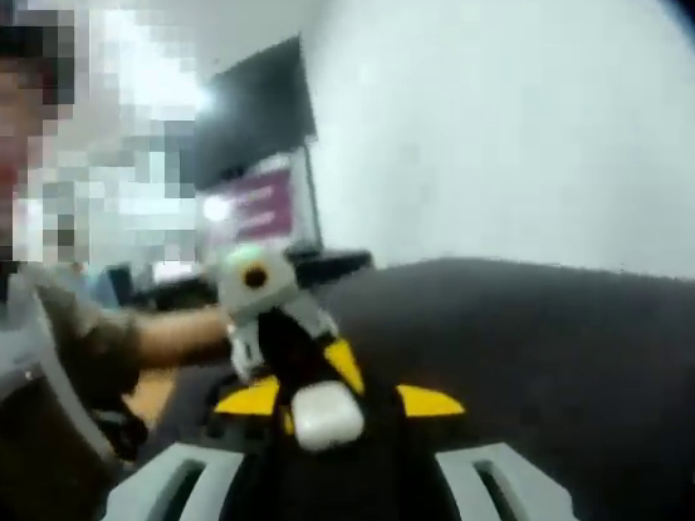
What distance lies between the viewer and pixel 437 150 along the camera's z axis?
2.477 feet

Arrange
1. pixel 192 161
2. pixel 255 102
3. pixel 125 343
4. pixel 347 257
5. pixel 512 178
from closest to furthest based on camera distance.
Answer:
1. pixel 125 343
2. pixel 512 178
3. pixel 255 102
4. pixel 192 161
5. pixel 347 257

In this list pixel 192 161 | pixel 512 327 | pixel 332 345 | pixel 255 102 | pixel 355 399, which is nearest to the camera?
pixel 355 399

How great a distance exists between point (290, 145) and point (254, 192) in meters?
0.215

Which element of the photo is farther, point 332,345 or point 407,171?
point 407,171

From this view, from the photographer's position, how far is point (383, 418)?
0.160m

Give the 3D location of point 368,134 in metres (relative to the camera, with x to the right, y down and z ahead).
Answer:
(0.101, -0.577, 1.123)

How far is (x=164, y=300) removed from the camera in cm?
136.8

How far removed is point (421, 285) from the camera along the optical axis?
20.18 inches

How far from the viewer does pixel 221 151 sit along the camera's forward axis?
74.3cm

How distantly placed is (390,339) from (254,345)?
0.154 meters

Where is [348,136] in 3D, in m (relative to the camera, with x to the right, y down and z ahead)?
(0.010, -0.669, 1.320)

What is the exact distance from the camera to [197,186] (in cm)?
81.9

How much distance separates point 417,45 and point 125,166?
9.160 ft

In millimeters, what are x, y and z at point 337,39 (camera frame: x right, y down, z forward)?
(-45, -1249, 1113)

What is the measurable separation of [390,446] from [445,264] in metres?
0.626

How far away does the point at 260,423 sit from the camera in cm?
7.2

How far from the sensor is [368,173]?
1224 millimetres

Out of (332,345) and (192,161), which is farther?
(192,161)

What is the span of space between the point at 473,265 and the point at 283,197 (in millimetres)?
566

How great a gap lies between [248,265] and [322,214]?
187.7 centimetres

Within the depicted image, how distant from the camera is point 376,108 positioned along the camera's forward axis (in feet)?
3.297

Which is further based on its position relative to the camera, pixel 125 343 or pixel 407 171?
pixel 407 171
